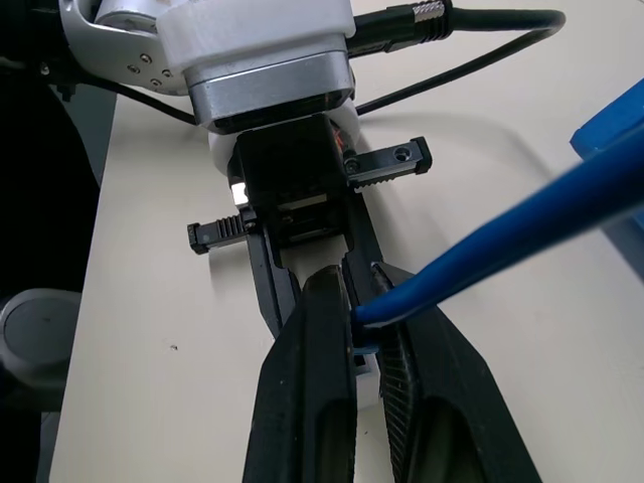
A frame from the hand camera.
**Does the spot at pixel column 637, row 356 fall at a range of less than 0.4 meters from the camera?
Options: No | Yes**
Yes

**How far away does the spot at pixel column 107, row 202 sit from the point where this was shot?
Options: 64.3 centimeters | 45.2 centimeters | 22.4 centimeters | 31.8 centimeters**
22.4 centimeters

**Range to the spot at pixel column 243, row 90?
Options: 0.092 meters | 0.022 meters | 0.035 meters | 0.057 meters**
0.092 meters

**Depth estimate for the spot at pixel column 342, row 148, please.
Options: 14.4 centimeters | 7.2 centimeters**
14.4 centimeters

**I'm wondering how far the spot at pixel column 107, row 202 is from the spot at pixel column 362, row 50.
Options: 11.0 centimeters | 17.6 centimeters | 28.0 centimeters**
17.6 centimeters

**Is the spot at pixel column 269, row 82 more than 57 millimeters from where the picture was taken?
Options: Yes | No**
Yes

